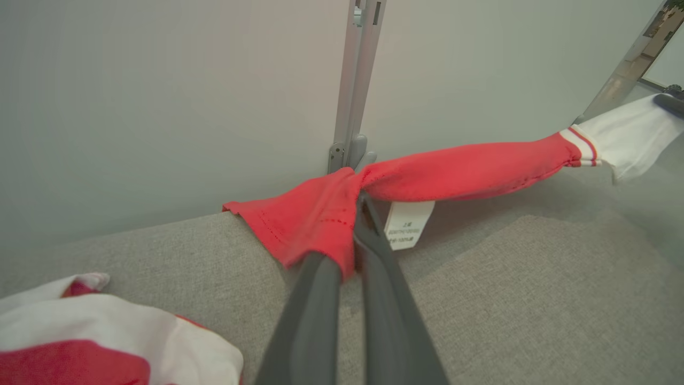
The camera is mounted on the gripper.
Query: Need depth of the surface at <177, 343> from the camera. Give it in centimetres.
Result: Approx. 14.5 centimetres
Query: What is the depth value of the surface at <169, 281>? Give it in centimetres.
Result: Approx. 20.1 centimetres
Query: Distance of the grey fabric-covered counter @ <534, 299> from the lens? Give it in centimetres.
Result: Approx. 21.8 centimetres
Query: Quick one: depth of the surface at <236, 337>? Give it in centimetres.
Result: Approx. 17.1 centimetres
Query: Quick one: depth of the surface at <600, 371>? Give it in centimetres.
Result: Approx. 17.5 centimetres
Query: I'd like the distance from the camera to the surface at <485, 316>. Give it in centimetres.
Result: Approx. 20.2 centimetres
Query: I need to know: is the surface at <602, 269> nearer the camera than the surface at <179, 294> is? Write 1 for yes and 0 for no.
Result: 0
